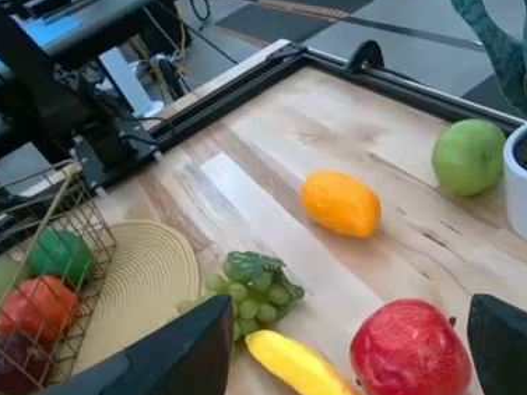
Making a two-panel strip of the green apple at x=468, y=162 and the yellow banana arranged as they are in the photo, which panel goes on the right, the green apple at x=468, y=162 or the yellow banana? Answer in JSON.
=> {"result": "the green apple"}
If the red apple at x=410, y=360 were dragged vertically to the bottom of the photo, would the bottom-left quarter contain it? Answer in JSON.
=> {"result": "no"}
If the green apple at x=468, y=162 were shoved to the right across the picture, would it head toward the edge or the middle? Answer in JSON.
=> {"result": "the edge"}
To touch the red apple at x=410, y=360 and then the yellow banana, should the gripper travel to the left or right? Answer in JSON.
=> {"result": "left"}
